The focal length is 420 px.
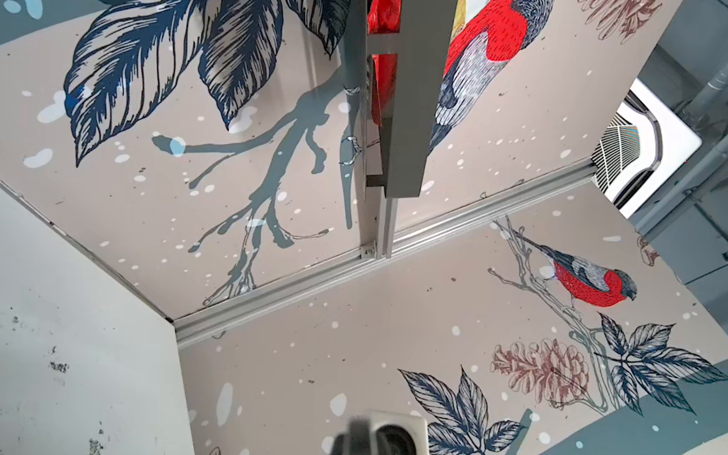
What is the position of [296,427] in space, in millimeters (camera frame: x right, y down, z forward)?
(-119, 324, 741)

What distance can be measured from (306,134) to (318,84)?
0.077 meters

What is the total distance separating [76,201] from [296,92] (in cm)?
28.4

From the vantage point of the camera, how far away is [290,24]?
0.427 m

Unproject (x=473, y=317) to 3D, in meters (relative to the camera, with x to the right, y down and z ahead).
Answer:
(0.211, 0.160, 0.824)

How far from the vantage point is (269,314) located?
0.833 metres

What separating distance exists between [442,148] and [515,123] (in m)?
0.145

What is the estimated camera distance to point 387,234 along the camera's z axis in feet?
2.536

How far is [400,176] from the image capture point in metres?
0.413

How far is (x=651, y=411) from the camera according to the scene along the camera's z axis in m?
0.741

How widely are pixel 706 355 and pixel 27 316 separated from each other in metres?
1.010

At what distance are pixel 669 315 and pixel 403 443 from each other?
83.2 centimetres

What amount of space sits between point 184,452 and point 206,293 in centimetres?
24.6

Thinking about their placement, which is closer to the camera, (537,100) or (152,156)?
(152,156)

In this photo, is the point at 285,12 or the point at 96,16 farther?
the point at 285,12

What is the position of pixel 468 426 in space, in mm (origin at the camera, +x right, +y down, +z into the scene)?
(178, 317, 736)

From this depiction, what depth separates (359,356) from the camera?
31.21 inches

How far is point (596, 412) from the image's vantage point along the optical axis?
741 mm

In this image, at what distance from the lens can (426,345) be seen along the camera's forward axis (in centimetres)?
80.0

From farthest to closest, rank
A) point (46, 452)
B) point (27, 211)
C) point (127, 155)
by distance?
point (127, 155)
point (27, 211)
point (46, 452)

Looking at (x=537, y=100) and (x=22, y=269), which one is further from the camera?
(x=537, y=100)

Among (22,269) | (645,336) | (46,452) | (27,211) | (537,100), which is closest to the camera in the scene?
(46,452)

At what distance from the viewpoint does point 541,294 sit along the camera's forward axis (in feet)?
2.761
